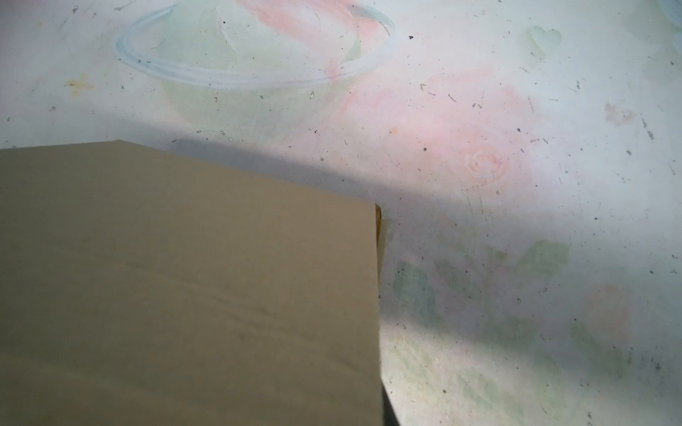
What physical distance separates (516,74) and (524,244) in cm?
16.7

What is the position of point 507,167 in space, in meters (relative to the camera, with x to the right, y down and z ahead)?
(0.152, -0.050, 0.227)

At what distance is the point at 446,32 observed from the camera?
0.256 m

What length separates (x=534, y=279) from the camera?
0.207 meters

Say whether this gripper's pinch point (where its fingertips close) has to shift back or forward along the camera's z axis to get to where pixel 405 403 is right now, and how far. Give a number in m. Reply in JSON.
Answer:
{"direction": "forward", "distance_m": 0.089}

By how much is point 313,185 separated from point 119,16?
0.857ft

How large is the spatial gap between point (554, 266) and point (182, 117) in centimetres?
35.8

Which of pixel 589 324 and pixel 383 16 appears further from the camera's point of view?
pixel 383 16

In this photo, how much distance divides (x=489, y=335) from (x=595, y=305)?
98 mm

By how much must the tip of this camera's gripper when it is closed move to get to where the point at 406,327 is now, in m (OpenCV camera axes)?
(0.049, 0.029, 0.100)

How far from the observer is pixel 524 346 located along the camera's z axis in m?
0.196

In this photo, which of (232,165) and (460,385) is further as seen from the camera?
(232,165)

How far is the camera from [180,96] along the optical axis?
22.8cm

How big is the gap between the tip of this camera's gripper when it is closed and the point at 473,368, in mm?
151

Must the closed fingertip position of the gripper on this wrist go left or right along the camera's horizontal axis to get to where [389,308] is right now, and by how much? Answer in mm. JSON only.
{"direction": "right", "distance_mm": 36}

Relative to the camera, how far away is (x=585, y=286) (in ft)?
0.680

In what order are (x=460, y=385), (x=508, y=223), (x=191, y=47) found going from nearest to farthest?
(x=460, y=385), (x=508, y=223), (x=191, y=47)

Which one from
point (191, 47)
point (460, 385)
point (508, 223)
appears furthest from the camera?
point (191, 47)

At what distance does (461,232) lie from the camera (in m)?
0.212

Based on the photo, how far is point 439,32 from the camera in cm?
25.6

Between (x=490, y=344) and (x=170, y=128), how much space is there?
32.9cm

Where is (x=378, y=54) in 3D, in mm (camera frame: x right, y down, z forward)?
(33, -162, 247)

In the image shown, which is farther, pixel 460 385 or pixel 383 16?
pixel 383 16

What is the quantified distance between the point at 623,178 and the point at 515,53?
0.512 feet

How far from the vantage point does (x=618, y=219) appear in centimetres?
22.1

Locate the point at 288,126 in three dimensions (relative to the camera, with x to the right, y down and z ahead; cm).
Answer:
(-5.5, -8.5, 22.7)

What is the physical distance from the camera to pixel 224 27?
24.6 centimetres
